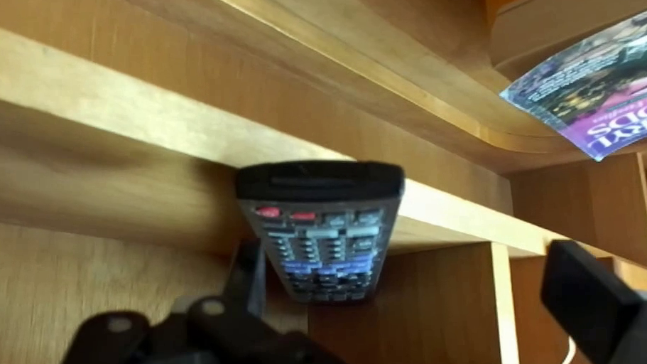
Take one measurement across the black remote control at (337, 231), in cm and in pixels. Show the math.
Real size ≈ 4.5 cm
Edges: (253, 229), (390, 233)
Apparent size = √((390 − 253)² + (233 − 229)²) = 137 px
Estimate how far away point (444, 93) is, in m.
0.463
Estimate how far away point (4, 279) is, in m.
0.239
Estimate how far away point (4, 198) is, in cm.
20.0
